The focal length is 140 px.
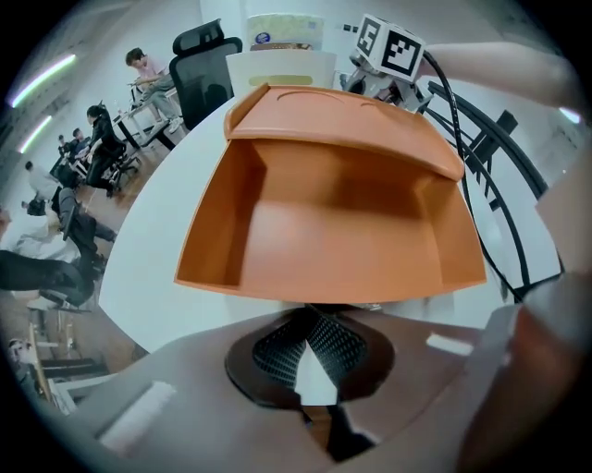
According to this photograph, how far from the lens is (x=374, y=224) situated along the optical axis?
0.143m

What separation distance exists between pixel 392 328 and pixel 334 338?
33 millimetres

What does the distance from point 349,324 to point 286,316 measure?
0.041 meters

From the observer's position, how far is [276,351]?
0.217ft

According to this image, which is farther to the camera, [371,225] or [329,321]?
[371,225]

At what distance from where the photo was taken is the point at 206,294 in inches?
4.87

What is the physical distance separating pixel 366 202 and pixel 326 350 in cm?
15.0

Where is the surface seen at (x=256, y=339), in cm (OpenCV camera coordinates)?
(-2.0, 4.9, 5.5)

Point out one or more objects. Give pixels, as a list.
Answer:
- orange box [323, 241]

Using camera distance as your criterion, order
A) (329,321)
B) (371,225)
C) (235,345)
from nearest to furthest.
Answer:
(235,345), (329,321), (371,225)

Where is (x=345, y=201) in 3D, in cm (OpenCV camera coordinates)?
(5.2, -3.7, 15.0)

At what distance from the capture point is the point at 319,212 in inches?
5.71

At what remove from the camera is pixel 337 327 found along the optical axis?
0.219 feet

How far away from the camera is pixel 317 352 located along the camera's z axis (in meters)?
0.087

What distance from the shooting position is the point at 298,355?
93 mm

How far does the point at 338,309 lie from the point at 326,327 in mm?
17

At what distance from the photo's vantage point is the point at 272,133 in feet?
0.344
